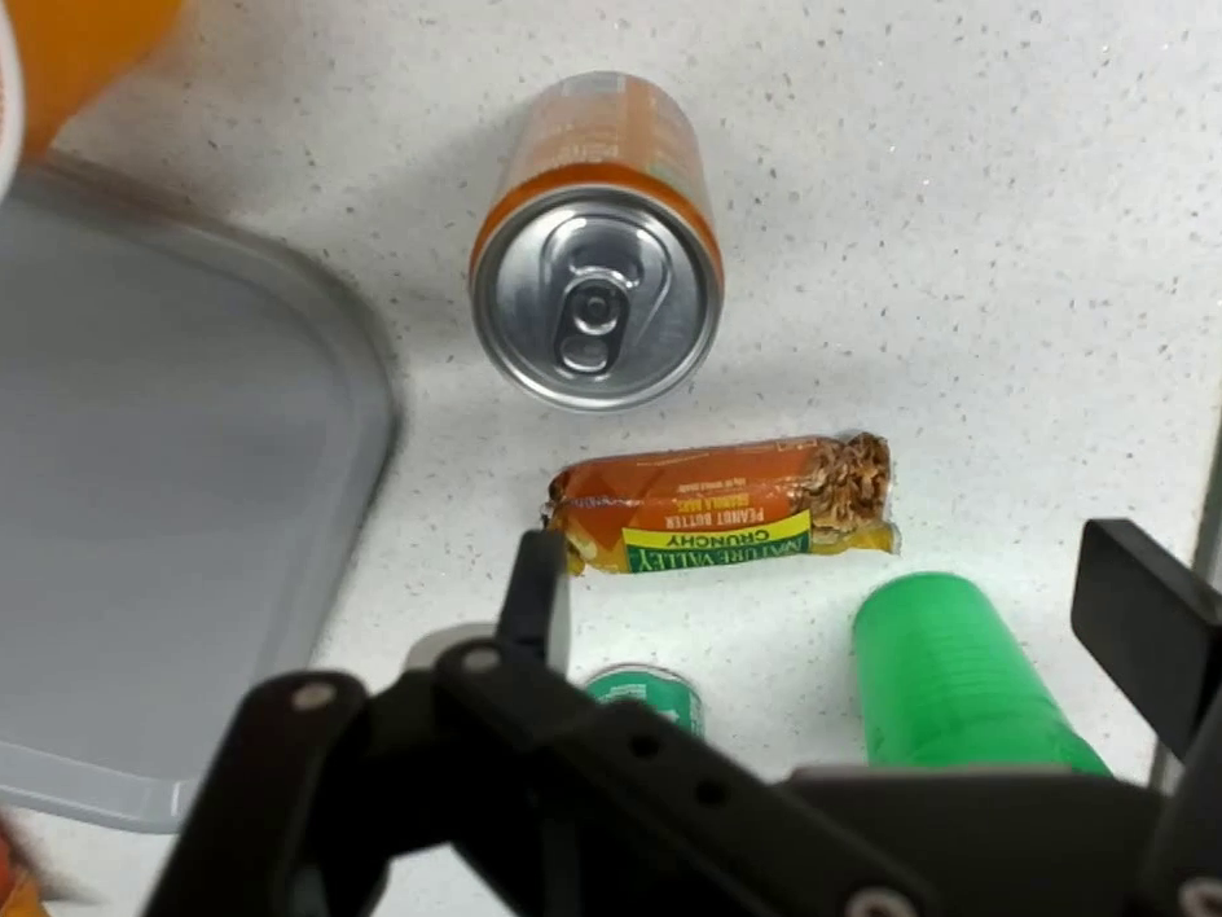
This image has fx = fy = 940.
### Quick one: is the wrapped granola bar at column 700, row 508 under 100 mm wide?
yes

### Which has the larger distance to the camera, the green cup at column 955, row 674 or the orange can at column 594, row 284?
the green cup

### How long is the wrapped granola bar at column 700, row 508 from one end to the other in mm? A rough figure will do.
122 mm

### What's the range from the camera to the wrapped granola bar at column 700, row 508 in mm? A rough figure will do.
329 mm

